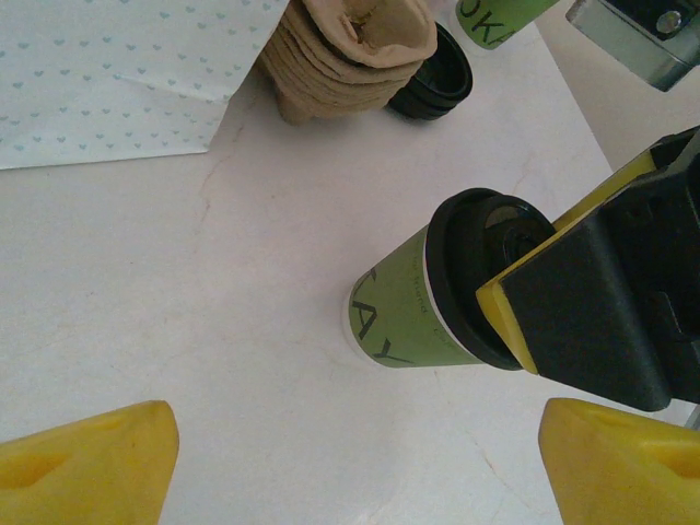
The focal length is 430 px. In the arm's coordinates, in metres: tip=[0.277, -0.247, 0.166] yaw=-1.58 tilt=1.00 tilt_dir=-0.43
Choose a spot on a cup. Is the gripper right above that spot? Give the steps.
Cup: at (405, 312)
Spot straight below the gripper: (193, 443)
Gap right in the picture ≈ 0.075 m
Gap up in the picture ≈ 0.059 m
Picture right, in the arm's axes = (cos(yaw), sin(yaw)) = (cos(-1.58), sin(-1.58)) = (-0.009, -1.000)
Picture up, in the arm's axes = (-sin(yaw), cos(yaw)) = (1.000, -0.009)
Move = gap right × picture right + gap up × picture up = 0.075 × (-0.009, -1.000) + 0.059 × (1.000, -0.009) = (0.058, -0.076) m
Goal = tip + move = (0.277, -0.247) + (0.058, -0.076) = (0.335, -0.323) m
Distance to move = √(0.058² + (-0.076)²) = 0.096 m
Lined up (within 0.02 m)? 0.096 ≥ 0.02, so no
